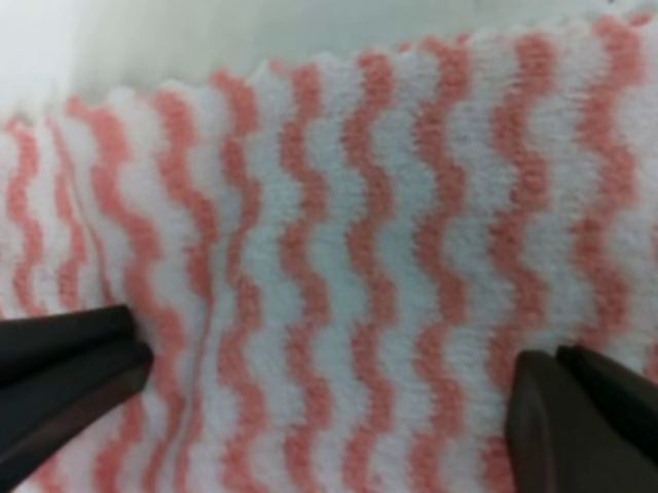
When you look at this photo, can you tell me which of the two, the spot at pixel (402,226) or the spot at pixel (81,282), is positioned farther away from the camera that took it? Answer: the spot at pixel (81,282)
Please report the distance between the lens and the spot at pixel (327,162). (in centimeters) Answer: 12.7 cm
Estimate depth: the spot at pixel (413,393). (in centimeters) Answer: 12.4 cm
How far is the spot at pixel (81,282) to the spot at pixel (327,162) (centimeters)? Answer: 6.6 cm
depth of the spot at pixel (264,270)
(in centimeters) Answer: 13.0 cm
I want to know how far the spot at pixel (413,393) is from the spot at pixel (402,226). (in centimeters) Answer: 3.3 cm
